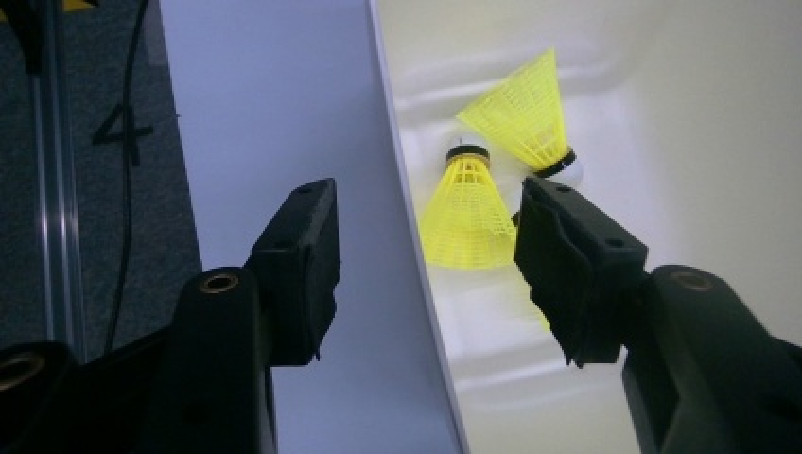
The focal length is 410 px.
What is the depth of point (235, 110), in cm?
27.2
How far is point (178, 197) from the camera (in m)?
0.914
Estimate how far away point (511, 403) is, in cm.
24.9
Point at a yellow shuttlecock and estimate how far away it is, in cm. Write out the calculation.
Location: (466, 224)
Endpoints: (468, 144), (468, 267)
Size in the image = 267 - 144 = 123 px
Actual size ≈ 7.5 cm
Distance from the camera = focal length * actual size / size in the image = 410 * 7.5 / 123 = 25.0 cm
